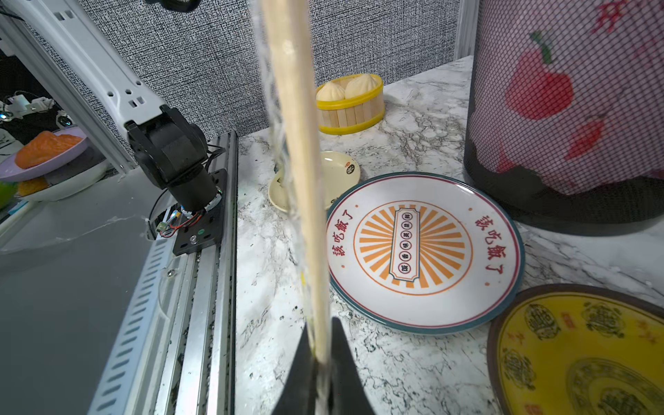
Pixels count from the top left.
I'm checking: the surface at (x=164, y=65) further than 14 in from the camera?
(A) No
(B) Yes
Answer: B
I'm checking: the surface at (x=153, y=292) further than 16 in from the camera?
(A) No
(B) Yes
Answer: A
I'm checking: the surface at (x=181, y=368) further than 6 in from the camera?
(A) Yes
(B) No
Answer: A
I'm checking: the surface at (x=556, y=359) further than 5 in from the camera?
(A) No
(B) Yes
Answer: B
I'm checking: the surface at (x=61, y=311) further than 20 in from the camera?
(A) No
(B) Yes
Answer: A
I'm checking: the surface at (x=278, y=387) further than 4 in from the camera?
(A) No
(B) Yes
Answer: B
